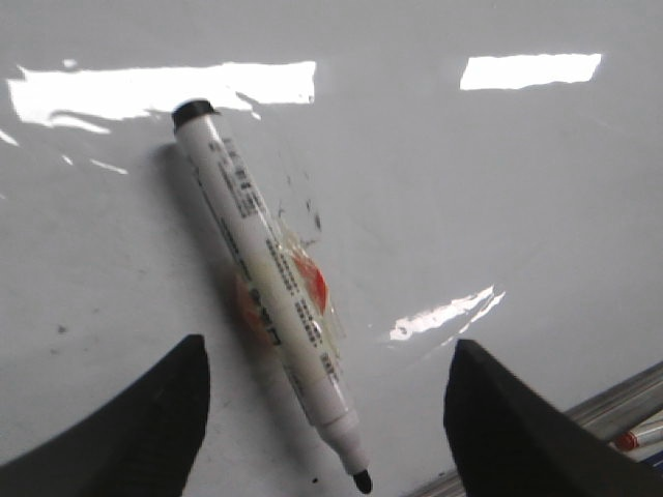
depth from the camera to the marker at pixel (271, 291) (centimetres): 15.4
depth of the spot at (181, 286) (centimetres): 16.3
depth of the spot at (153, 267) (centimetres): 16.0
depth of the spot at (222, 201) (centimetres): 15.6
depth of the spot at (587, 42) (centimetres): 29.7
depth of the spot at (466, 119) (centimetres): 23.8
